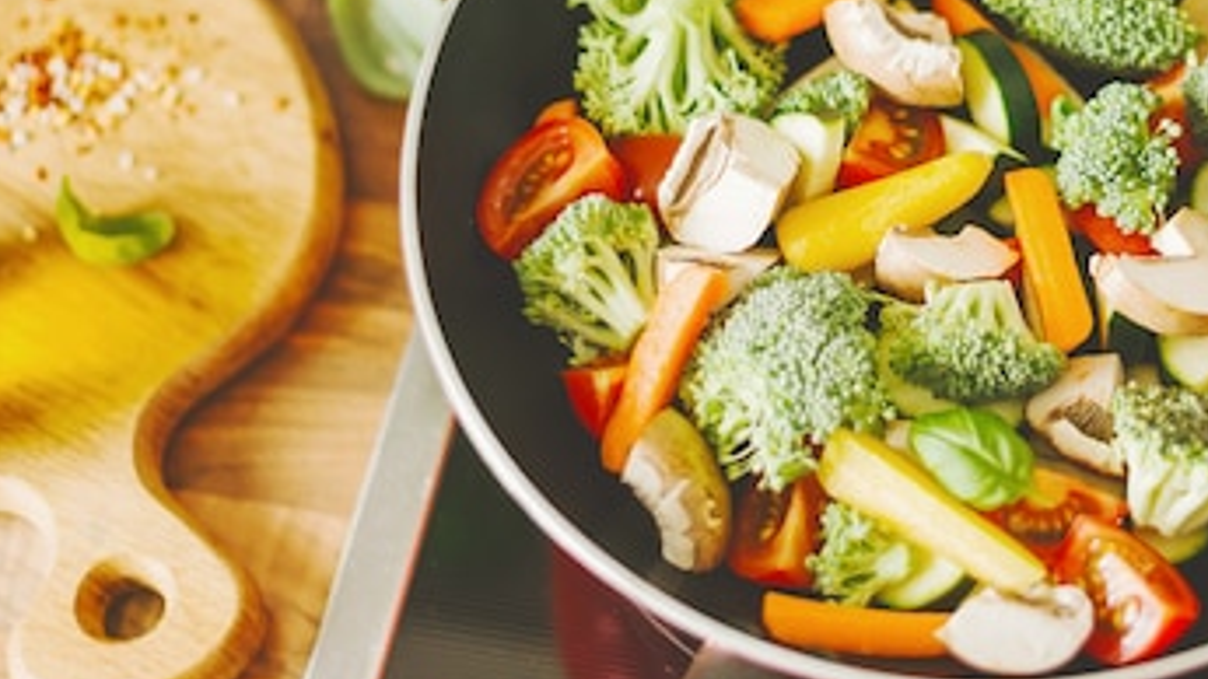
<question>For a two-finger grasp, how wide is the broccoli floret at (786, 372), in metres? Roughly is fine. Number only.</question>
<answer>0.05</answer>
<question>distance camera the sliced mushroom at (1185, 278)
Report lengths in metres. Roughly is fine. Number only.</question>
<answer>0.71</answer>
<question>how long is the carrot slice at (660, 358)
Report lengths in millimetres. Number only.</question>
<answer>54</answer>
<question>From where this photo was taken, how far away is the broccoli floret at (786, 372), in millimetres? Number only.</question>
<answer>680</answer>
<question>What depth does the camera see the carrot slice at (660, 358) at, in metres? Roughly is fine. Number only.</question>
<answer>0.70</answer>
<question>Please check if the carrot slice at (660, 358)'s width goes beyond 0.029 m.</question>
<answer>No.</answer>
